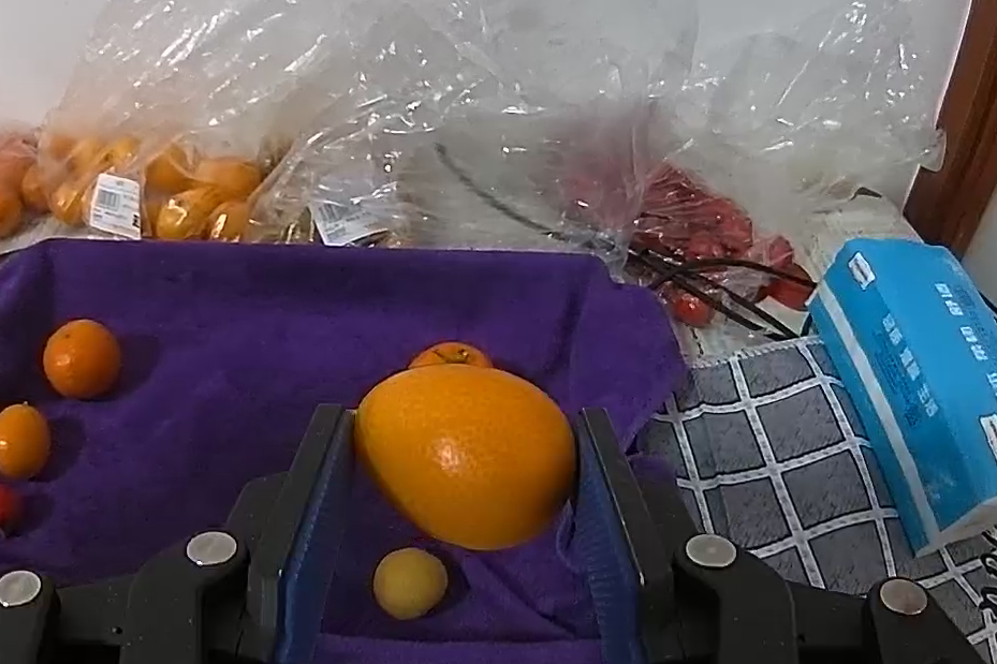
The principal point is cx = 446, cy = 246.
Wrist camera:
How many centimeters is the blue tissue pack from the camera along each axis? The axes are x right, y down, z forward; give signed x, y, z.
Answer: [21.1, 7.3, 21.5]
